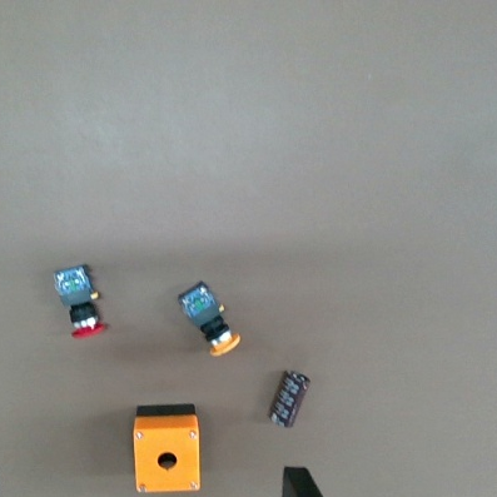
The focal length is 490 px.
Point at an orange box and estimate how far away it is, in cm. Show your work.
Position in the image: (167, 428)
Endpoints: (167, 406), (167, 491)
Size in pixels = 491 - 406 = 85 px
Physical size: about 9.6 cm
Depth = focal length * physical size / size in pixels = 490 * 9.6 / 85 = 55.3 cm
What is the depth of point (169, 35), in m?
0.491
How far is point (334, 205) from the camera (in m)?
0.538
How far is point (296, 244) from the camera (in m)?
0.548
